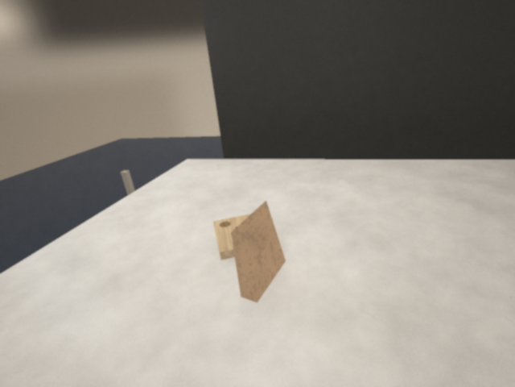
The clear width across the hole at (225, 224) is 1.4cm.
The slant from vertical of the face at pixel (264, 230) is 14 degrees.
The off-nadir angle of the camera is 66 degrees.
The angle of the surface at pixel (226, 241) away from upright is 90 degrees.
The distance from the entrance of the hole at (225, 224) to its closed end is 0.7cm.
